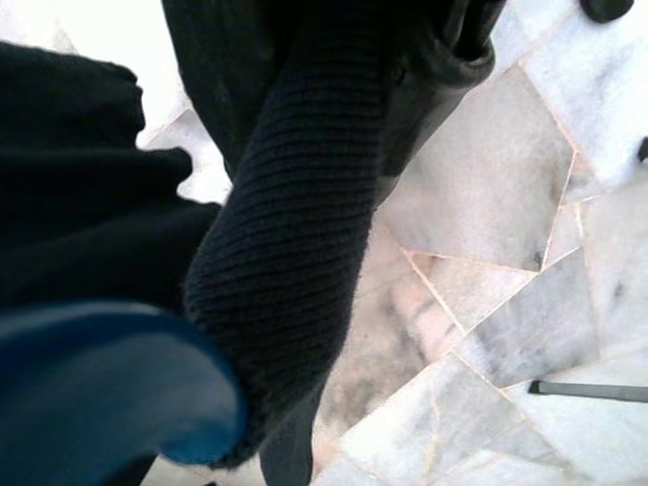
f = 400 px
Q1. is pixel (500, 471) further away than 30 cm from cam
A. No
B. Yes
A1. B. Yes

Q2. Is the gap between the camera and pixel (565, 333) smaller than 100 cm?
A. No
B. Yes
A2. B. Yes

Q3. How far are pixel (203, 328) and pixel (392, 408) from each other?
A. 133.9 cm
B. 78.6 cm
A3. B. 78.6 cm

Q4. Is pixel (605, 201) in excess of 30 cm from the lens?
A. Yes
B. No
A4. A. Yes

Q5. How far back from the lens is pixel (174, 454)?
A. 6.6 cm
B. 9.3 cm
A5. A. 6.6 cm

